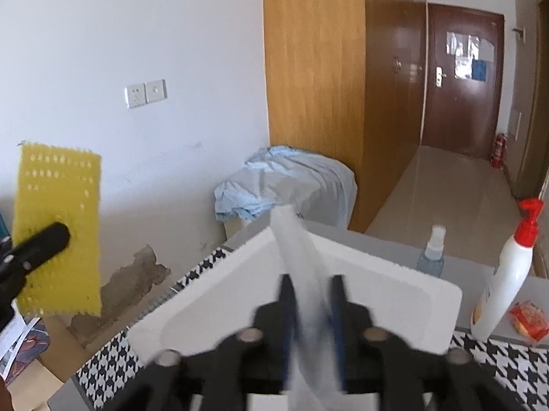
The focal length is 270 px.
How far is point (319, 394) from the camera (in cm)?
9.6
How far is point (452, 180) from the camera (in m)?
2.515
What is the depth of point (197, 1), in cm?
84.9
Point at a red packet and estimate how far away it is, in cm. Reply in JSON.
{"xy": [532, 317], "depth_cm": 27.6}
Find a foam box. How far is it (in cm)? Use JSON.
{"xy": [400, 288], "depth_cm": 18.7}
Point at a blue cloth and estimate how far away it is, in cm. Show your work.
Location: (284, 182)
Endpoints: (225, 181), (356, 189)
Apparent size = √((356 − 225)² + (189 − 181)²) = 131 px
True size ≈ 66.6 cm
Distance from the camera = focal length × true size / apparent size = 270 × 66.6 / 131 = 137.3 cm
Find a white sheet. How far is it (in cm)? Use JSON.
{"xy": [307, 292], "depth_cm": 9.9}
